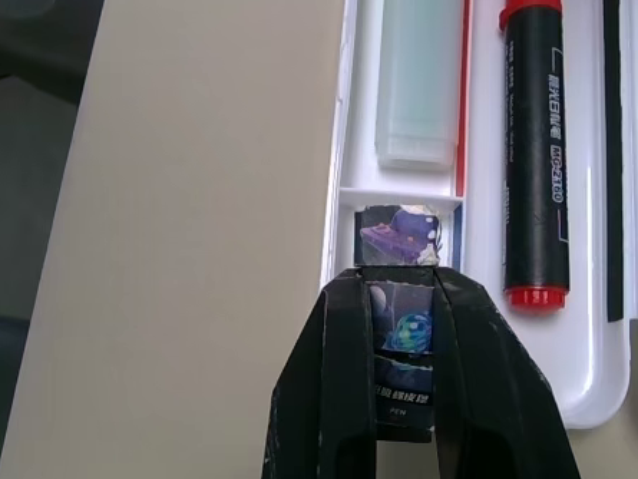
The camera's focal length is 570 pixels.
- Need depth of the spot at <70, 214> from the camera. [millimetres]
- ~175 millimetres.
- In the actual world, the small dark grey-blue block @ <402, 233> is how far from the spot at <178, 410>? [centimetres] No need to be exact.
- ~8 centimetres.
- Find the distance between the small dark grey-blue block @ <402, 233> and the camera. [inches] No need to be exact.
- ~6 inches.
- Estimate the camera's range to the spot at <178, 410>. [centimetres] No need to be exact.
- ~16 centimetres.
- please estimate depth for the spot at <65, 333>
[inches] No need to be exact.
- ~7 inches.
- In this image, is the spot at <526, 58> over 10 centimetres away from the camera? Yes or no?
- Yes.
